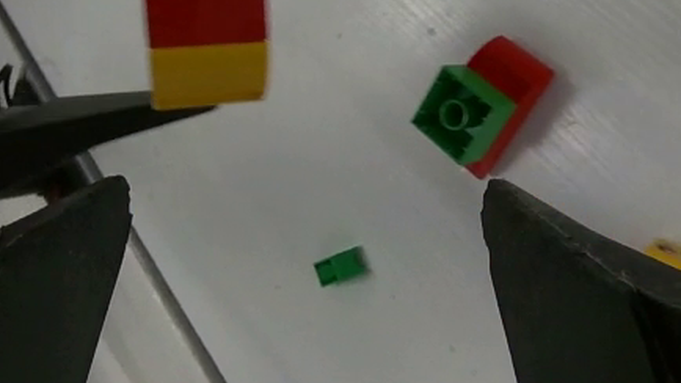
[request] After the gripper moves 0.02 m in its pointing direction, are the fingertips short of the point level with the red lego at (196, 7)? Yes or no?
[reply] yes
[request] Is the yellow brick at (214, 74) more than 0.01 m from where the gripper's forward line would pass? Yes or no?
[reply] yes
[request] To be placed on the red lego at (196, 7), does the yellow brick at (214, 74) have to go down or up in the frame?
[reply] up
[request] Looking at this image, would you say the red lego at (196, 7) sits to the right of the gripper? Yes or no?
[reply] no
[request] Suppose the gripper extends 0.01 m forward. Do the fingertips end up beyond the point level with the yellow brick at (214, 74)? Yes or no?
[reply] no
